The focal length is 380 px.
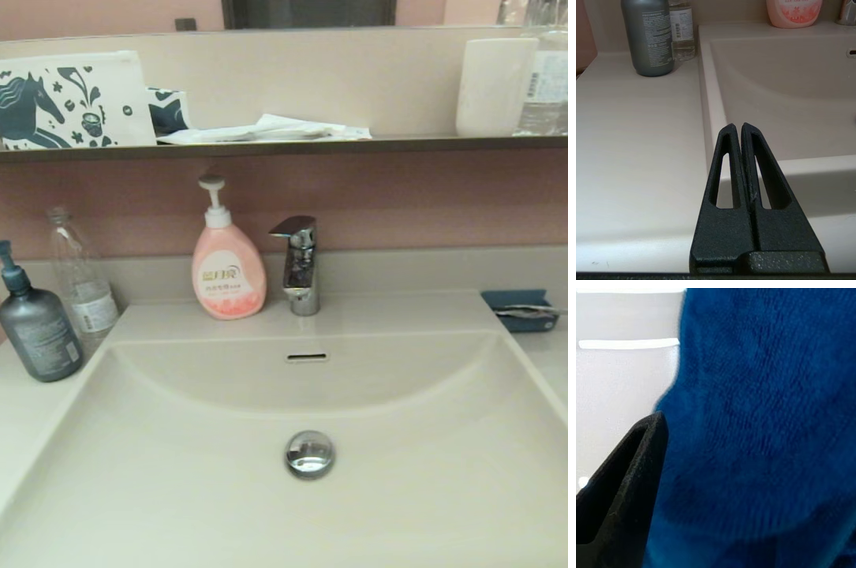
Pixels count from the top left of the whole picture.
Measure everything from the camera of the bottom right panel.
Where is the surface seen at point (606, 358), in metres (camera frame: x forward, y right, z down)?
(0.196, -0.052, -0.034)

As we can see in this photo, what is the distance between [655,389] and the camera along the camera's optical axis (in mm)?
193

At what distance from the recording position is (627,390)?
0.196 m

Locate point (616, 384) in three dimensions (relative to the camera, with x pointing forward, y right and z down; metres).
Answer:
(0.196, -0.047, -0.021)

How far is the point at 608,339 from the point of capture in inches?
7.66

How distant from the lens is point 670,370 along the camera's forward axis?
19.1 centimetres

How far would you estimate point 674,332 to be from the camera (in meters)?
0.189

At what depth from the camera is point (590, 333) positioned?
19.6 centimetres

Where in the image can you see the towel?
(819, 373)

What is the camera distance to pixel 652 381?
0.193 metres

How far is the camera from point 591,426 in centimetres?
20.1
